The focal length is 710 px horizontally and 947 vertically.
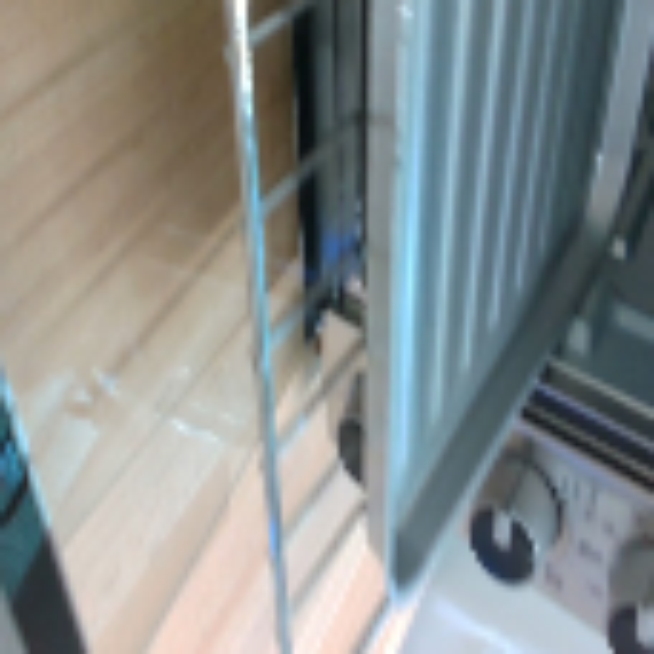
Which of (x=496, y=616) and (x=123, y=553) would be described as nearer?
(x=123, y=553)

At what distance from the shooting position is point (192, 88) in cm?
24.0

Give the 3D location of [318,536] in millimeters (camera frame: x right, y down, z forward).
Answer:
(-5, 97, 439)

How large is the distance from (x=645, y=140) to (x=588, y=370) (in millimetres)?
135

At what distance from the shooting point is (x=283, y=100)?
286 mm

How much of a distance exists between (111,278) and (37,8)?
6.8 cm

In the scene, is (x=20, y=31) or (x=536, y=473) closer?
(x=20, y=31)

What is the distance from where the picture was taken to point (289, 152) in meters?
0.298

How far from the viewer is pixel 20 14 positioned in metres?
0.179

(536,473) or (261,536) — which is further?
(261,536)

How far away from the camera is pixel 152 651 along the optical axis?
30.5 cm

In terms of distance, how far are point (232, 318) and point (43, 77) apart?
120 millimetres

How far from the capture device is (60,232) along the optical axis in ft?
0.680

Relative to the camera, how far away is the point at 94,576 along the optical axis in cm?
25.8

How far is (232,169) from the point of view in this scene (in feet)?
0.883

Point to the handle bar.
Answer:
(261, 318)

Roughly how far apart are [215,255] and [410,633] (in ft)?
1.886

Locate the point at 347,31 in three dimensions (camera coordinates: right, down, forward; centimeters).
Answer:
(0.7, -8.1, 26.0)
